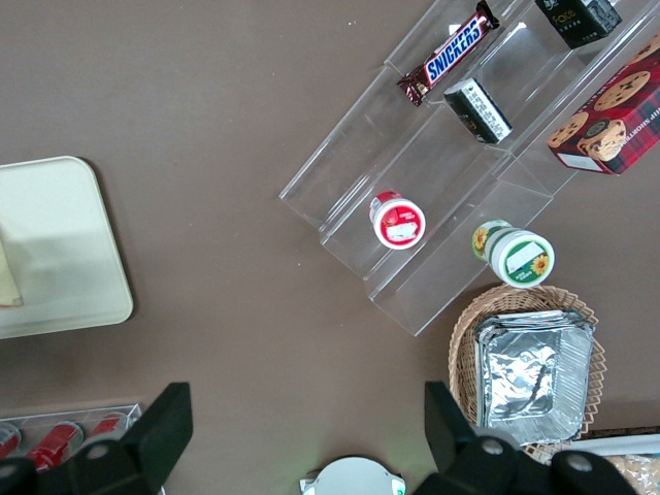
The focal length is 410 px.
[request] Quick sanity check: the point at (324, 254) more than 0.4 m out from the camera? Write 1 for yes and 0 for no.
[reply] 1
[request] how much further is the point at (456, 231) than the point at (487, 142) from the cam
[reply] Around 0.099 m deeper.
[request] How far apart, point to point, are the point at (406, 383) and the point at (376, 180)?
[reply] 0.342 m or so.
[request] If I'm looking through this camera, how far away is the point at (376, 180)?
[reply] About 0.577 m.
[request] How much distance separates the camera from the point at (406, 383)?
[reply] 0.680 m from the camera.
